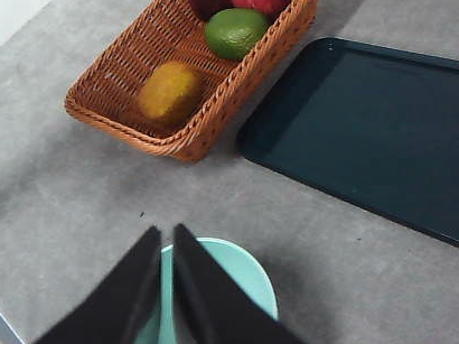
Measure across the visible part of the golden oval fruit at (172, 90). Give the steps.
Actual size ~ 7.0 cm
Edges: (151, 121), (191, 65)
Size in the image = sqrt((191 - 151)**2 + (121 - 65)**2) = 69 px
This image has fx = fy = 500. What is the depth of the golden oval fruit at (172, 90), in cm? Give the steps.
Depth = focal length * actual size / size in the image = 500 * 7.0 / 69 = 50.7 cm
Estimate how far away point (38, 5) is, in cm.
159.2
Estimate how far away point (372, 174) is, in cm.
40.7
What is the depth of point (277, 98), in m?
0.505
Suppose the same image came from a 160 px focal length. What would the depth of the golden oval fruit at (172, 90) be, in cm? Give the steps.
Depth = focal length * actual size / size in the image = 160 * 7.0 / 69 = 16.2 cm
